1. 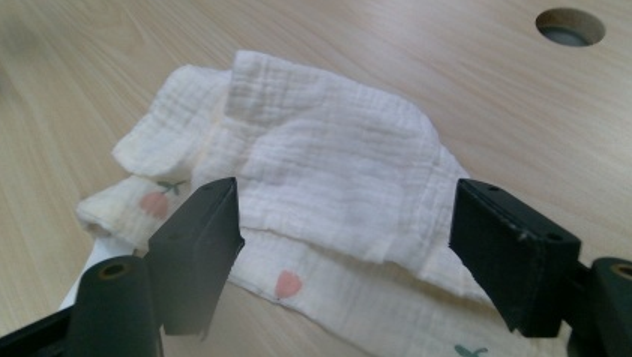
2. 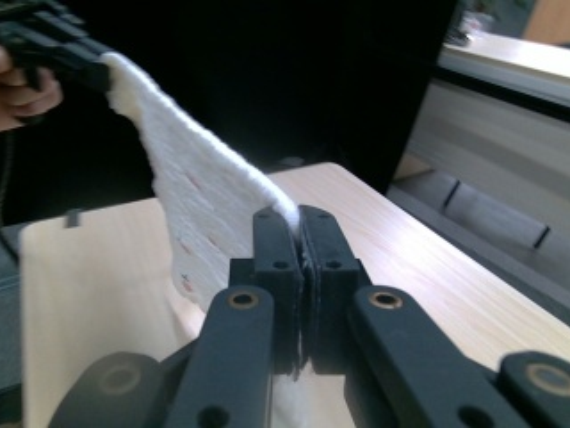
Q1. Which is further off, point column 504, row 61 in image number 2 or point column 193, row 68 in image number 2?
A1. point column 504, row 61 in image number 2

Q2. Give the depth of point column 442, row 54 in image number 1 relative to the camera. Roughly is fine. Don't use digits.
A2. twenty-six centimetres

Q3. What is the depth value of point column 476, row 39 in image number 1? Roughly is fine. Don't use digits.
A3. twenty-six centimetres

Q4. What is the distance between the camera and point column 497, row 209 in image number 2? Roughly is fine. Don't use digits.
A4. one hundred ninety-four centimetres

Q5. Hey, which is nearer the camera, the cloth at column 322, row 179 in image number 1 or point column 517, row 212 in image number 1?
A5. point column 517, row 212 in image number 1

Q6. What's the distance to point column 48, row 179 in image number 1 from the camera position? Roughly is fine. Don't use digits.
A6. twenty-three centimetres

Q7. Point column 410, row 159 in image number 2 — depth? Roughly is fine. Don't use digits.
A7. two hundred twelve centimetres

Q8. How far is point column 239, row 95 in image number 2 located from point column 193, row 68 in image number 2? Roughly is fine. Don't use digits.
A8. seventeen centimetres

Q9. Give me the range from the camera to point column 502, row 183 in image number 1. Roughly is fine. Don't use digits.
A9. twenty centimetres

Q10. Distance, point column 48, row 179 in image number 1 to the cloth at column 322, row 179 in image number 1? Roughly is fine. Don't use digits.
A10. twenty centimetres

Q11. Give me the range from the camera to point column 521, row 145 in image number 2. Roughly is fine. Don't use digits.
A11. one hundred forty-four centimetres

